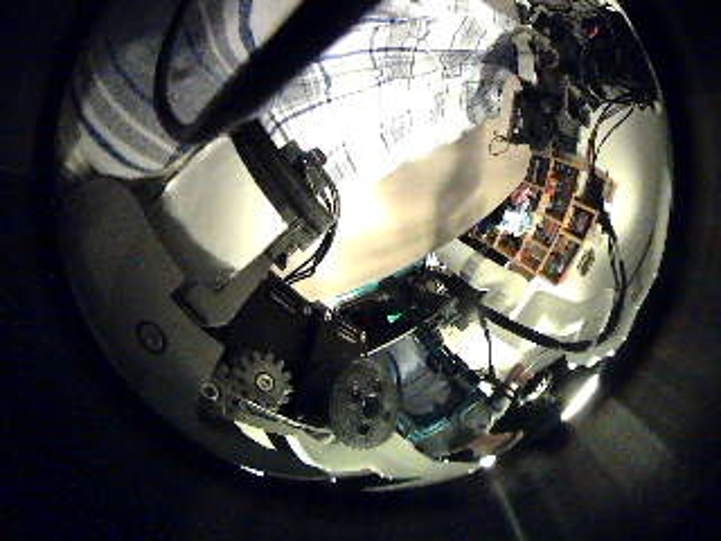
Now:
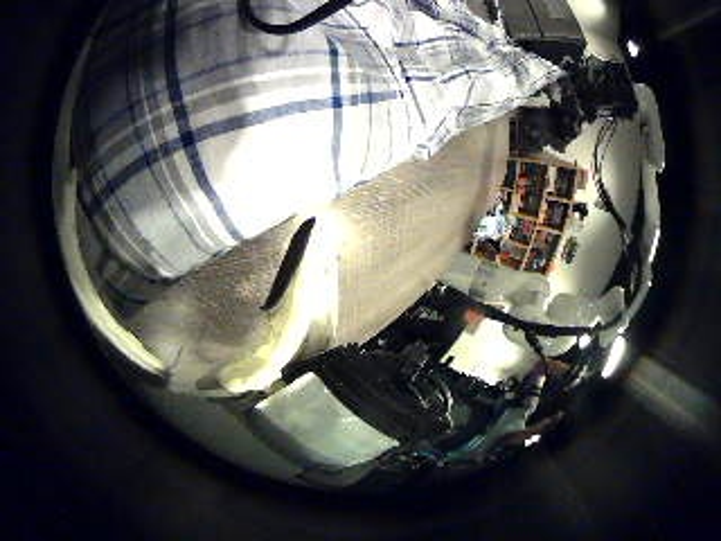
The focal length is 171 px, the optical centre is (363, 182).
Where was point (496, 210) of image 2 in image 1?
[522, 207]
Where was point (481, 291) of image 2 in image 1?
[466, 275]
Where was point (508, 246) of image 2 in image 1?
[529, 245]
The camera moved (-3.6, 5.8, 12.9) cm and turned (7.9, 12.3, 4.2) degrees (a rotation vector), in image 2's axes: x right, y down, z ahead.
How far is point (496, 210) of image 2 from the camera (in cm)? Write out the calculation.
In image 1: (522, 207)
Lens distortion: too large to triangulate
Estimated depth ≈ 135.9 cm
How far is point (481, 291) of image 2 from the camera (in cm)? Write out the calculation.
In image 1: (466, 275)
Lens distortion: too large to triangulate
Estimated depth ≈ 29.3 cm
